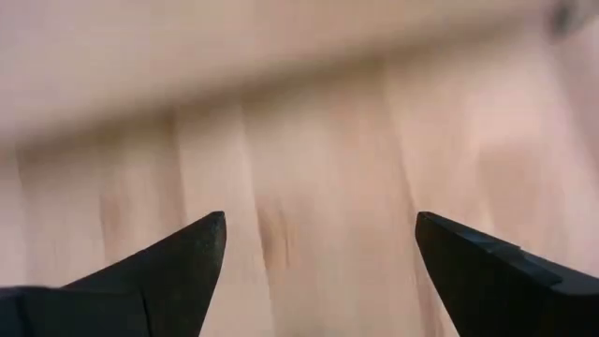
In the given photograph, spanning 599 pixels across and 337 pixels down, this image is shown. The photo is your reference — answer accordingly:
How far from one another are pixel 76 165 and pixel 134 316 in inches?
6.69

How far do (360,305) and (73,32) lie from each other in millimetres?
212

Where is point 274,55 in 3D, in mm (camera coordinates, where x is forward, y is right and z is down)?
(162, -12, -61)

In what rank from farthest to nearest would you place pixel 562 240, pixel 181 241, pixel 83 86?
pixel 562 240 → pixel 83 86 → pixel 181 241

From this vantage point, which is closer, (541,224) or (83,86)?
(83,86)

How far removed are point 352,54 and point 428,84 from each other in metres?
0.054

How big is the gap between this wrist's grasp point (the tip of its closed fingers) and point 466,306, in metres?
0.049

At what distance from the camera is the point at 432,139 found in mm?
191

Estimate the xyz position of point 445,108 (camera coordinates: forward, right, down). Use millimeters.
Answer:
(195, 96, -40)

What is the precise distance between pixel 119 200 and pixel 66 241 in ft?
0.122

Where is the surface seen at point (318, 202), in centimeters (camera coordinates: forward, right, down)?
(18.3, 1.3, 1.9)

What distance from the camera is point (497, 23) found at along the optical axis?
195 millimetres

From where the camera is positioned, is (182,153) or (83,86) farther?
(182,153)

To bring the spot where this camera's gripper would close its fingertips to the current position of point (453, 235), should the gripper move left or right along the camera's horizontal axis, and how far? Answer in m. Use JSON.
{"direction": "right", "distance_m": 0.034}

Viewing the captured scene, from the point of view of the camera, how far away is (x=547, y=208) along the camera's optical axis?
18.4 cm

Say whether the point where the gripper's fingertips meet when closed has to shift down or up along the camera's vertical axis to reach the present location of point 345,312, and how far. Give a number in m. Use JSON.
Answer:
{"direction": "down", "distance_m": 0.062}

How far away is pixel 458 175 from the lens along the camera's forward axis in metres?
0.187

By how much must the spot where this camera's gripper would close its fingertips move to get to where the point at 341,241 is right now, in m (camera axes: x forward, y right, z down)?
(0.069, 0.015, 0.023)

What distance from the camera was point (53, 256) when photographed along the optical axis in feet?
0.571

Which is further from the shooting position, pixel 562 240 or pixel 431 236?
pixel 562 240

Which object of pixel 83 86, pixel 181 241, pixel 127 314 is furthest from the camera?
pixel 83 86

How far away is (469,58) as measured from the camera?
0.202m

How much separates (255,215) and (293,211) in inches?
0.90

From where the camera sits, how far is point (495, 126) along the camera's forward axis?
0.193 m

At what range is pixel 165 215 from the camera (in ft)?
0.589

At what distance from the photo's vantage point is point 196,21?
6.11 inches
